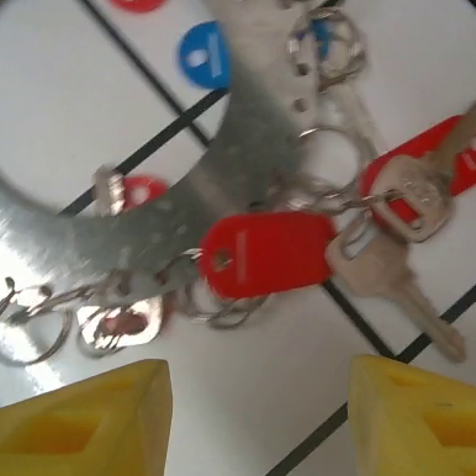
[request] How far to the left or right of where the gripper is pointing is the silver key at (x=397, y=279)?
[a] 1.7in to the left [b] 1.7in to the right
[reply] [b] 1.7in to the right
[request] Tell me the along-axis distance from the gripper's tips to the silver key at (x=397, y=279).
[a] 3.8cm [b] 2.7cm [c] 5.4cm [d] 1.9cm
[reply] [c] 5.4cm
